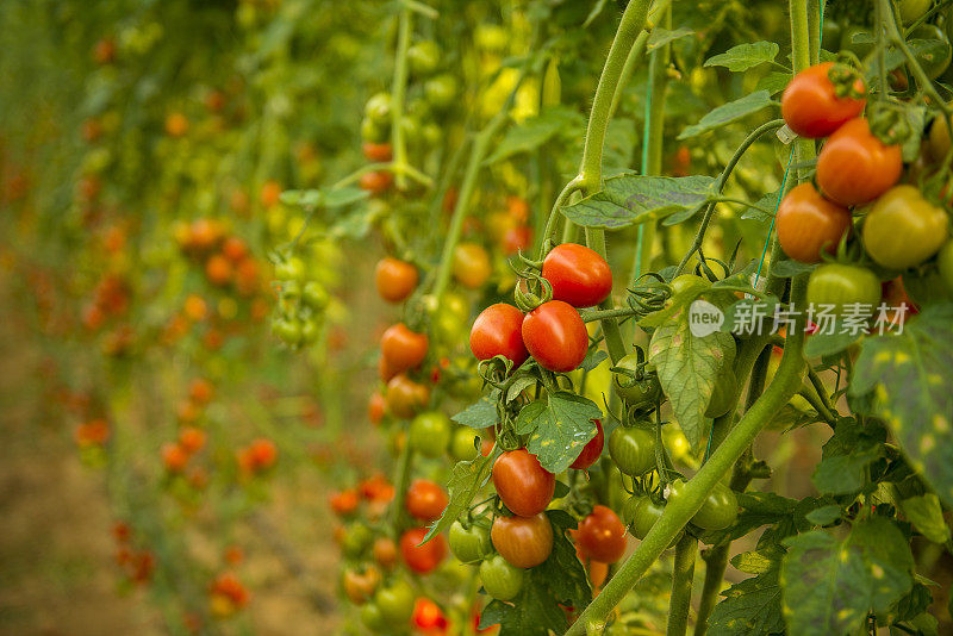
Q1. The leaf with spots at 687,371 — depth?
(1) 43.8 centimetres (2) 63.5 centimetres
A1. 1

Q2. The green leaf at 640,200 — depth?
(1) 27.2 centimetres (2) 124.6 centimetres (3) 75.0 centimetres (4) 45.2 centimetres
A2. 4

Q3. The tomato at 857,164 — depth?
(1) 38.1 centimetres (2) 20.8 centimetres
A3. 1

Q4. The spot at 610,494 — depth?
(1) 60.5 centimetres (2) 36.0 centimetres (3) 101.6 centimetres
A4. 1

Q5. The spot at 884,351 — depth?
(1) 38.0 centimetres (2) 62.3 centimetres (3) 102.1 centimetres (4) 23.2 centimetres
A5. 1

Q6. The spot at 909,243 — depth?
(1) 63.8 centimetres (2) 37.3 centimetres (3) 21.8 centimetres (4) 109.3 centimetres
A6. 2

